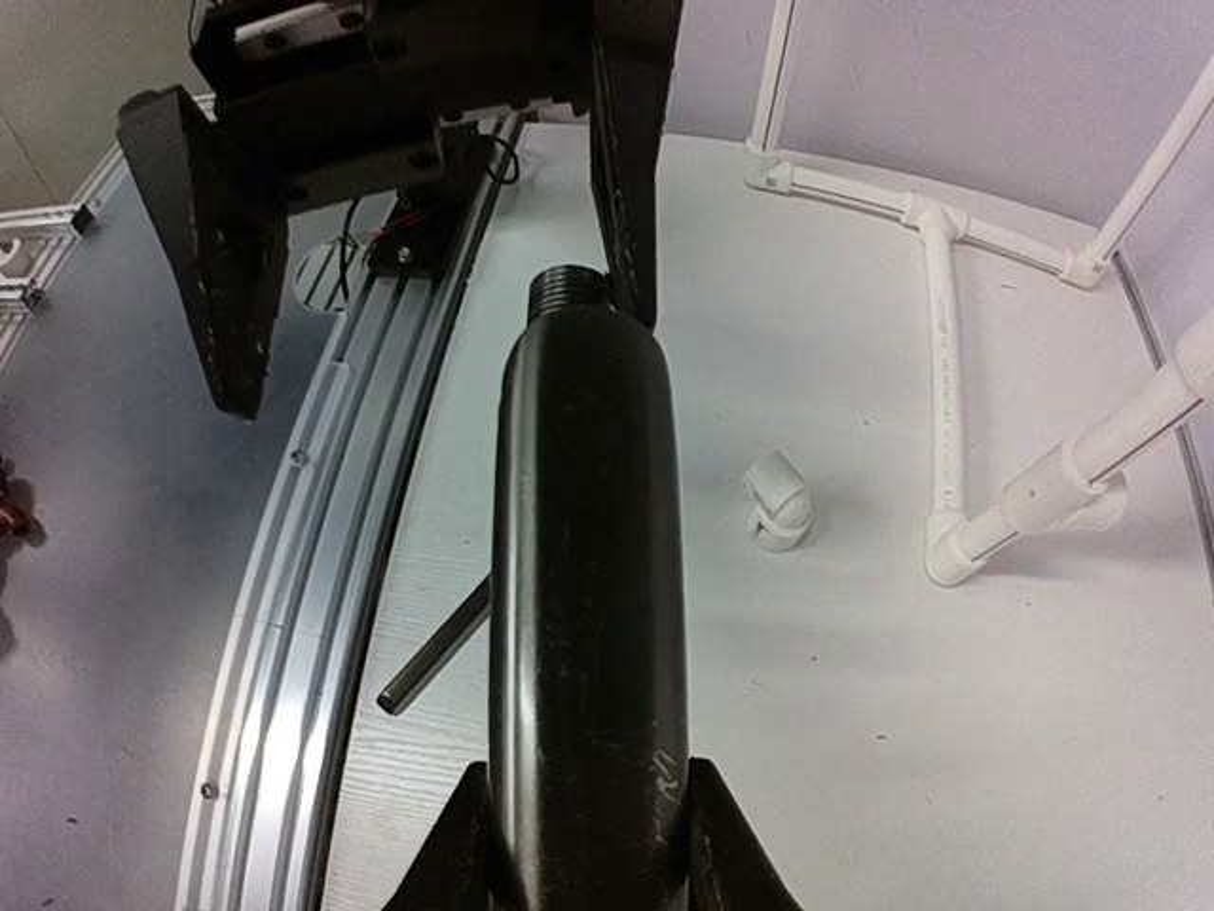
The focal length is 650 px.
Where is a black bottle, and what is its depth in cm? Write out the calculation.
Pixel: (579, 570)
Endpoints: (490, 587), (683, 587)
Span in the image = 683 - 490 = 193 px
Actual span ≈ 2.6 cm
Depth = focal length × actual span / span in the image = 650 × 2.6 / 193 = 8.8 cm
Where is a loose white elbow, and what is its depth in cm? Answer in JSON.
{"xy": [774, 503], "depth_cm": 38.6}
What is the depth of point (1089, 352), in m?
0.513
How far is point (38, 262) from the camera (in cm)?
56.7
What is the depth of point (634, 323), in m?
0.105
